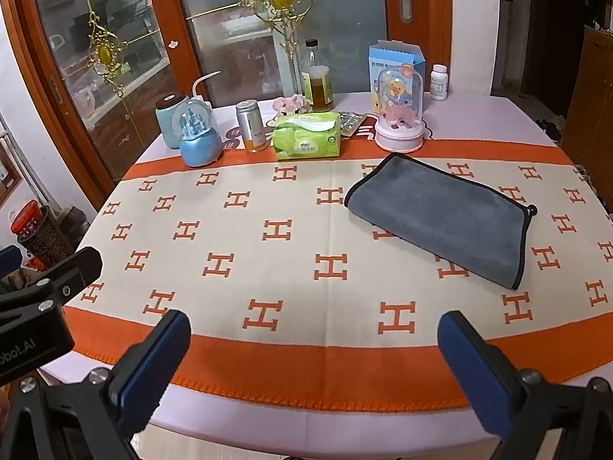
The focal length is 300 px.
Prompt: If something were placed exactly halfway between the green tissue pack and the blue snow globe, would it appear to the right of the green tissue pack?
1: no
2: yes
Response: 1

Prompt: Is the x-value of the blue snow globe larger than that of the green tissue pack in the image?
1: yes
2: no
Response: 2

